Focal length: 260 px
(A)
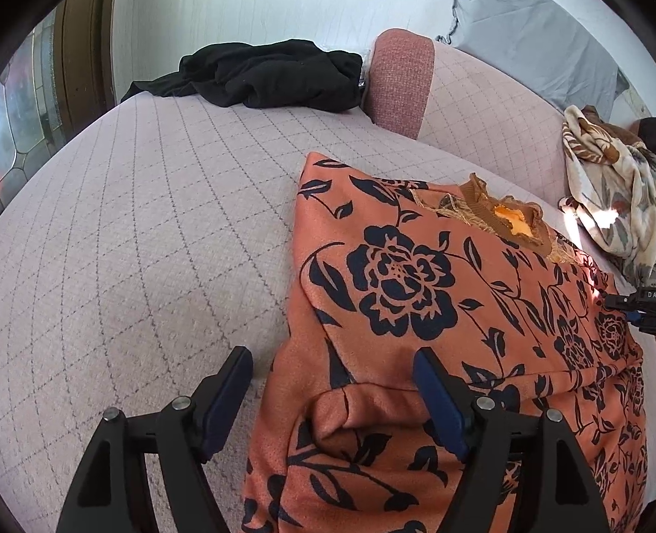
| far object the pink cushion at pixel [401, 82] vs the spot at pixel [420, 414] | The pink cushion at pixel [401, 82] |
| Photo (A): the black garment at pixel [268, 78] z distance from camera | 11 inches |
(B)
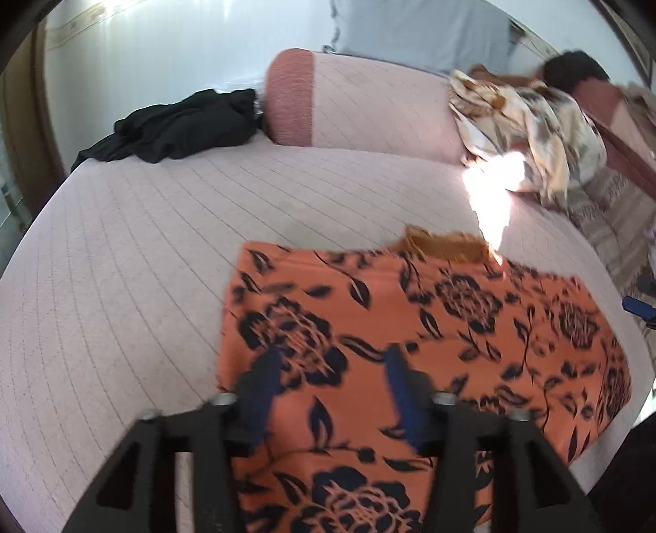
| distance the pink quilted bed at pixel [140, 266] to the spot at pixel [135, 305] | 2 inches |
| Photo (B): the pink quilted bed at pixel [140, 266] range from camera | 9 inches |
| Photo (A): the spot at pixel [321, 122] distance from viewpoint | 13 inches |
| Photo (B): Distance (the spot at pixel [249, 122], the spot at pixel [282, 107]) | 4 inches |
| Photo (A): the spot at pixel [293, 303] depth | 5 inches |
